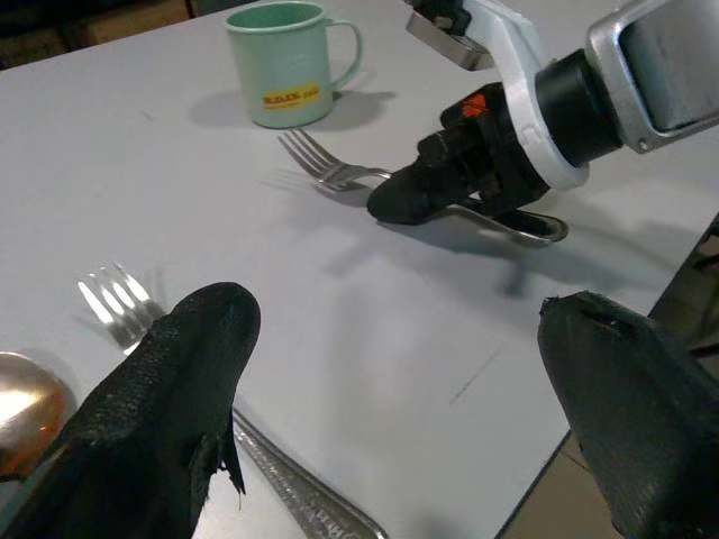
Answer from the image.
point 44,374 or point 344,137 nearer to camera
point 44,374
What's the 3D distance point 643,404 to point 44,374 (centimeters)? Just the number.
23.3
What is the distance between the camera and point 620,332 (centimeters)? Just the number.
7.7
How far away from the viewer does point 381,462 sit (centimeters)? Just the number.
17.9
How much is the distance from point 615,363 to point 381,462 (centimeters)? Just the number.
12.5
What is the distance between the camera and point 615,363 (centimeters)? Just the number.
7.6
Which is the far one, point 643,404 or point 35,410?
point 35,410
